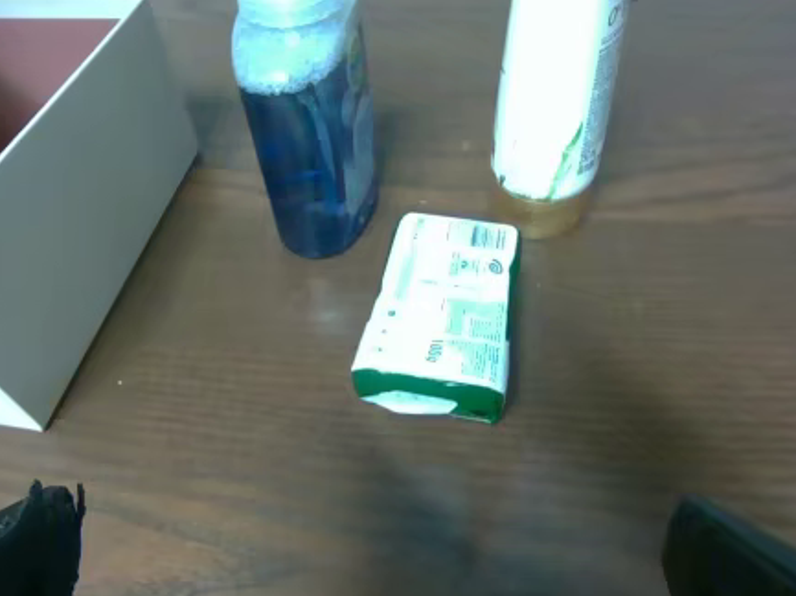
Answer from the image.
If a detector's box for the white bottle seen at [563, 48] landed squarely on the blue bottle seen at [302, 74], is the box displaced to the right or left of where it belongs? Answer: left
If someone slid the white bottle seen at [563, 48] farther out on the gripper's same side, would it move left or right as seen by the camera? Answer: right
